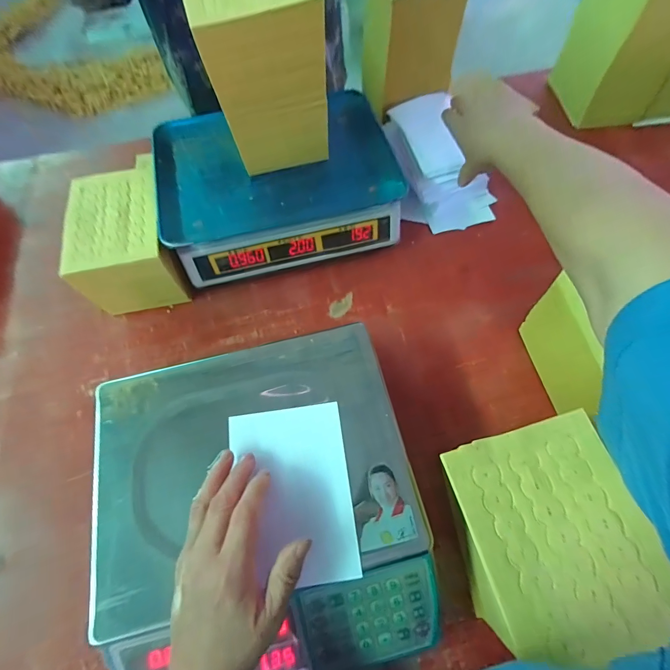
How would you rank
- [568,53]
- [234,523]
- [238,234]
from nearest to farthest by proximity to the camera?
[234,523] < [238,234] < [568,53]

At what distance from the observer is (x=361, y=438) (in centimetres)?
34.1

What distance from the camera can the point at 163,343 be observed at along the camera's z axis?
49.9 cm

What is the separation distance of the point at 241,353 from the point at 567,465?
313 mm

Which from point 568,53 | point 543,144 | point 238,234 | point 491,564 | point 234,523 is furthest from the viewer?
point 568,53

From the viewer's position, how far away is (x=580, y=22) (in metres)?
0.636

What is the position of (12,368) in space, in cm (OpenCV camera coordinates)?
(-45.4, 4.7, 49.1)

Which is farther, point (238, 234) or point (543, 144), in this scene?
point (238, 234)

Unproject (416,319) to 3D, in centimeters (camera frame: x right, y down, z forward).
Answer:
(11.7, -2.3, 50.0)

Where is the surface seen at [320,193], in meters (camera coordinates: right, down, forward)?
(-0.021, -0.195, 0.480)

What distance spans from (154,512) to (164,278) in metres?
0.286

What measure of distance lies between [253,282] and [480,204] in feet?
1.284

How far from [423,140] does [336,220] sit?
0.211 m

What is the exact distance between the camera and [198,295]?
526 mm

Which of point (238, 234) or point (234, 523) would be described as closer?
point (234, 523)

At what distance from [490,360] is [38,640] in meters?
0.602

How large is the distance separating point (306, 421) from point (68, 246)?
0.369m

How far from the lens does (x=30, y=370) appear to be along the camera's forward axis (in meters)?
0.485

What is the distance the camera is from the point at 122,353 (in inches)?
19.34

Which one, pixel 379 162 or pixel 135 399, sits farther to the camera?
pixel 379 162

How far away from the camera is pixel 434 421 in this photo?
0.451 m

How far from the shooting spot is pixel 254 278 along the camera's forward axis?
53.7cm

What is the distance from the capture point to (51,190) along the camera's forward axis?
0.635 meters
